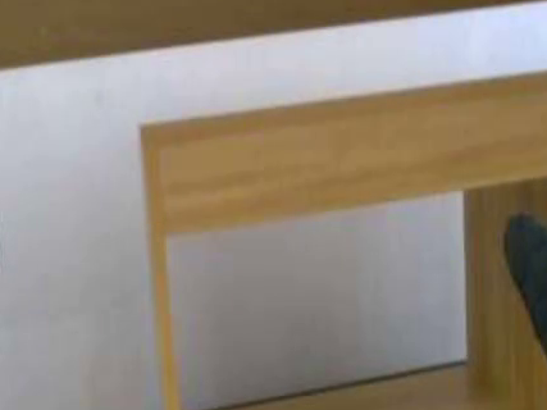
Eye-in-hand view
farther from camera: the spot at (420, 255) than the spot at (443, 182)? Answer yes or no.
Yes.
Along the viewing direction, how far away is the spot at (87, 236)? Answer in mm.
Approx. 1127 millimeters.
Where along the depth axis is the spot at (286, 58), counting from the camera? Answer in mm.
Approx. 1184 millimeters.
